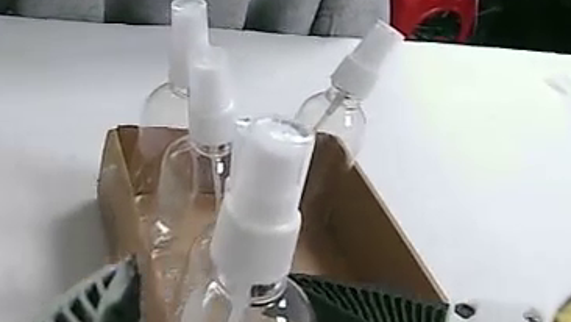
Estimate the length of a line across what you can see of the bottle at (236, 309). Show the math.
True size ≈ 3.6 cm
Edge pixels: (184, 309), (311, 309)
Apparent size = 311 - 184 = 127 px
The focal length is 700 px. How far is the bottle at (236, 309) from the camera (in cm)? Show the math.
Distance from the camera = focal length * true size / apparent size = 700 * 3.6 / 127 = 19.8 cm
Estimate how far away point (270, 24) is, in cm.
61.5
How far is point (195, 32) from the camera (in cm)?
33.7
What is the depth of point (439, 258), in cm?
44.6
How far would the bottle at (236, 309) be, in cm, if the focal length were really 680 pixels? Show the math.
Distance from the camera = focal length * true size / apparent size = 680 * 3.6 / 127 = 19.3 cm
